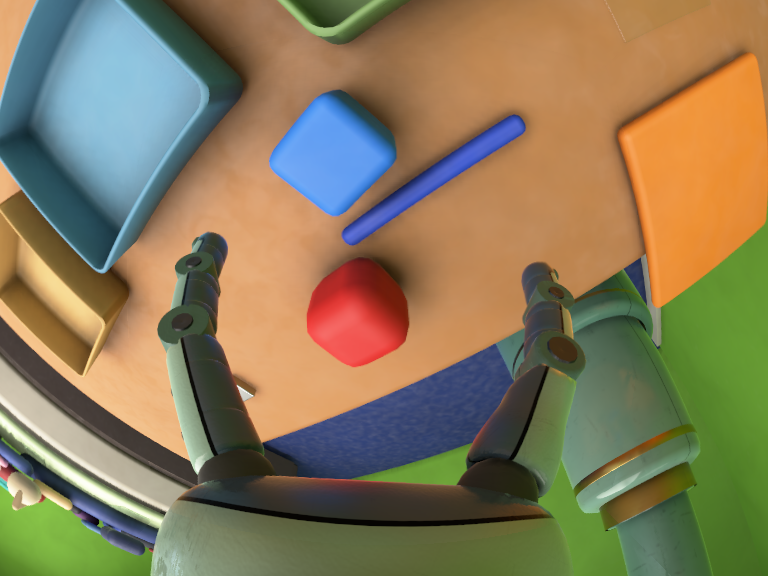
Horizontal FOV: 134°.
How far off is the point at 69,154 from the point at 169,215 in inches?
4.61

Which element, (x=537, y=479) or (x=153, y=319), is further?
(x=153, y=319)

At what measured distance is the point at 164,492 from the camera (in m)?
1.276

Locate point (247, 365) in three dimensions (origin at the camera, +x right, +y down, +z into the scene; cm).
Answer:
(-14.1, 8.0, 31.1)

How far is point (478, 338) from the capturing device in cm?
28.6

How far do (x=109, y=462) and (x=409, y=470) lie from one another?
1961 mm

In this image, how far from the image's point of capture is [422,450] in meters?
2.033

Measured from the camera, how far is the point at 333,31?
0.107 metres

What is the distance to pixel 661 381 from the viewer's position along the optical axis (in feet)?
0.863

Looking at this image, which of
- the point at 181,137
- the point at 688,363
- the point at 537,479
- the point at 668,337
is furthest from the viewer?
the point at 668,337

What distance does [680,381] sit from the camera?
1262 mm

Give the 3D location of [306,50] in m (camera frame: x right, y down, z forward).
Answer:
(-0.044, -0.135, 0.149)

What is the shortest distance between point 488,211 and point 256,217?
0.160m

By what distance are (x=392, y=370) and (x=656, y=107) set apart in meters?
0.321

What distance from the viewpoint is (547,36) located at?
138mm

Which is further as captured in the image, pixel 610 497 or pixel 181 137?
pixel 610 497

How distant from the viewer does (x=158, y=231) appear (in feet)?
0.710

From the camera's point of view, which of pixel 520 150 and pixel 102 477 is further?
pixel 102 477

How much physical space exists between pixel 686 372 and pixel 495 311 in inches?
63.63

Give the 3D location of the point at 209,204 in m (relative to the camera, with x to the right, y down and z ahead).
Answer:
(-0.124, -0.059, 0.206)

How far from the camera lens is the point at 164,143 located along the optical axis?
172 mm

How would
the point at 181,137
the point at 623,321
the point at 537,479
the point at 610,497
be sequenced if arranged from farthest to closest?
the point at 623,321
the point at 610,497
the point at 181,137
the point at 537,479

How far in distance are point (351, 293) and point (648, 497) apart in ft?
1.136
